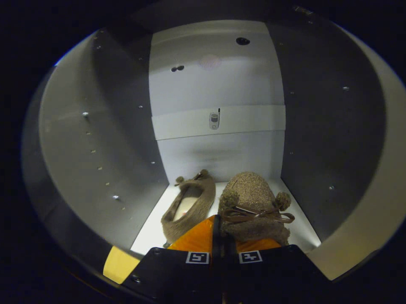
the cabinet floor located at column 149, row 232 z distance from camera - 235 mm
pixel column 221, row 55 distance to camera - 262 mm
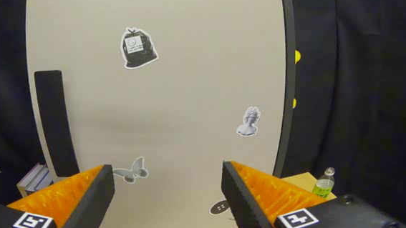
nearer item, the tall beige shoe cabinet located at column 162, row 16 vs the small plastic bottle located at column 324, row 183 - the tall beige shoe cabinet
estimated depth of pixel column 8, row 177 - 727 mm
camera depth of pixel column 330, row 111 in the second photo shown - 1086 mm
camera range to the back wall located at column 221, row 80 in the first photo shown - 290 mm
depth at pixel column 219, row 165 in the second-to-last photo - 382 mm
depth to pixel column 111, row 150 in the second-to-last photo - 215 mm
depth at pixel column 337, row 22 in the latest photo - 937 mm
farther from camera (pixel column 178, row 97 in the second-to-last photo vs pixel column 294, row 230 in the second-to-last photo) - pixel column 178, row 97 in the second-to-last photo
